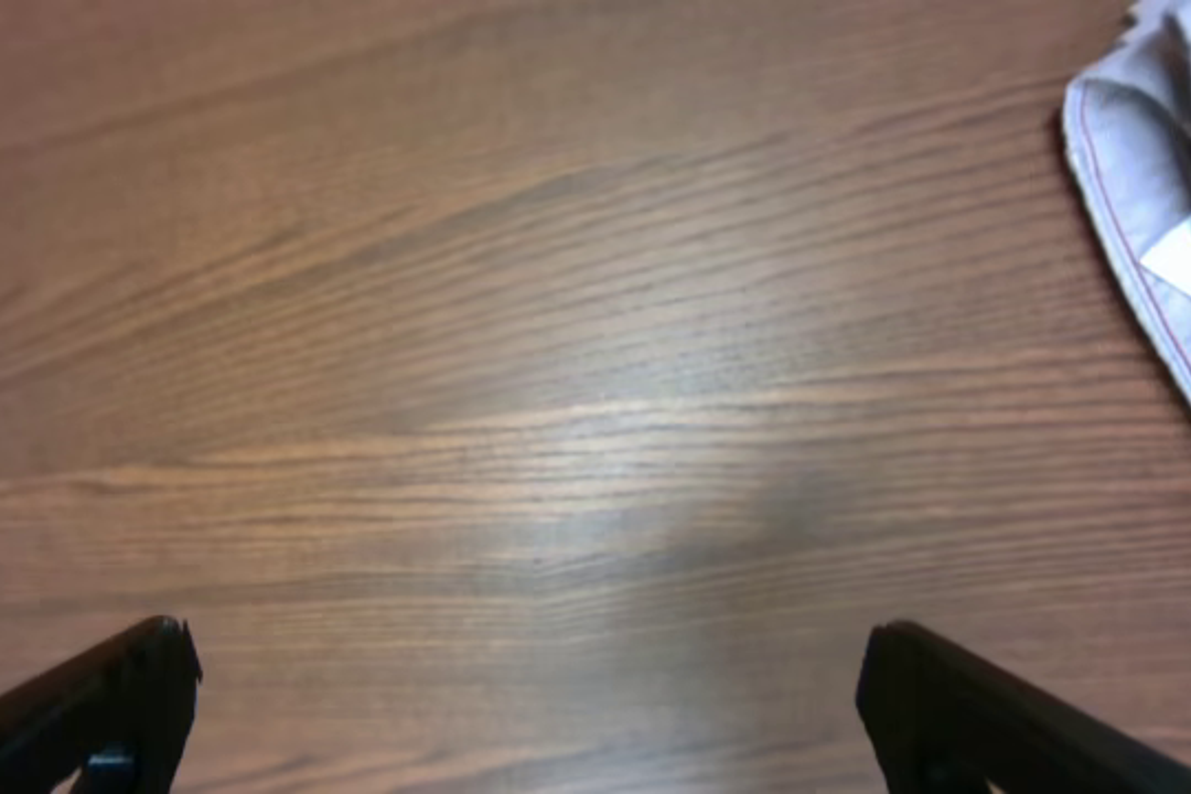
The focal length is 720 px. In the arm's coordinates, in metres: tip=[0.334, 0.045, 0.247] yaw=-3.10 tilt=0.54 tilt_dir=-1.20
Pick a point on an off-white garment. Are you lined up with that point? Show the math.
Off-white garment: at (1154, 100)
Going straight down, the gripper lands at: (632, 510)
Offset right in the image ≈ 0.212 m
Offset up in the image ≈ 0.169 m
Image right, in the arm's axes = (cos(yaw), sin(yaw)) = (cos(-3.10), sin(-3.10)) = (-0.999, -0.042)
Image up, in the arm's axes = (-sin(yaw), cos(yaw)) = (0.042, -0.999)
Move = offset right × image right + offset up × image up = 0.212 × (-0.999, -0.042) + 0.169 × (0.042, -0.999) = (-0.205, -0.178) m
New position = tip + move = (0.334, 0.045) + (-0.205, -0.178) = (0.129, -0.133) m
Length of the move = √((-0.205)² + (-0.178)²) = 0.271 m
Lined up (within 0.02 m)? 0.271 ≥ 0.02, so no
